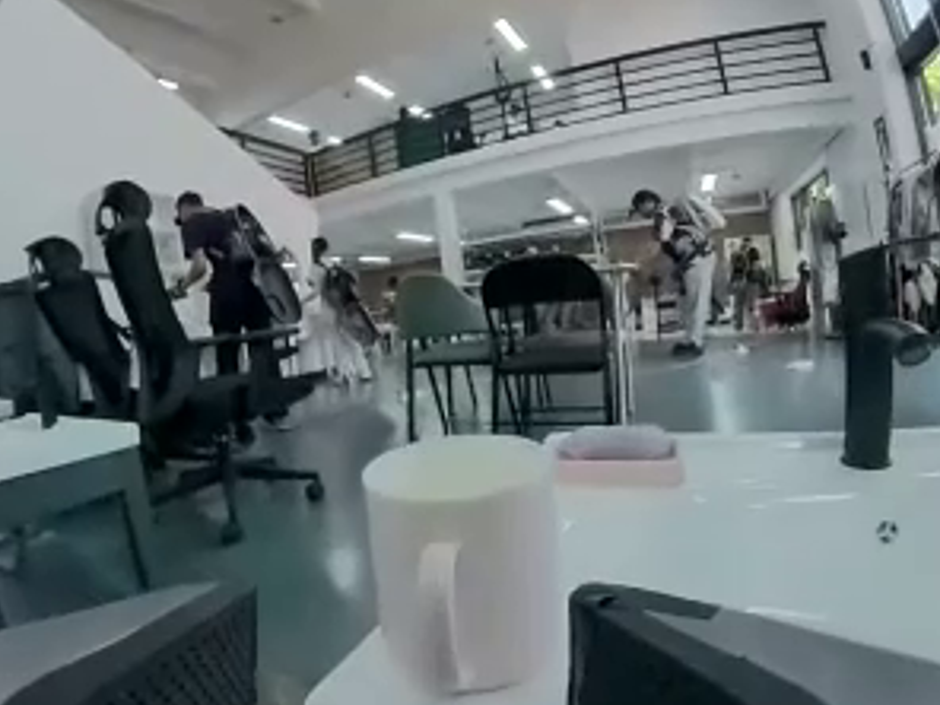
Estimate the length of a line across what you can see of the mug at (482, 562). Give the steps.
Real size ≈ 6.9 cm
Opposite edges: (376, 573), (553, 555)
Apparent size = √((553 − 376)² + (573 − 555)²) = 178 px
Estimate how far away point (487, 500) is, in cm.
16.3
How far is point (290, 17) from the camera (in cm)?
637.3
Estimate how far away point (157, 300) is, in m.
1.337
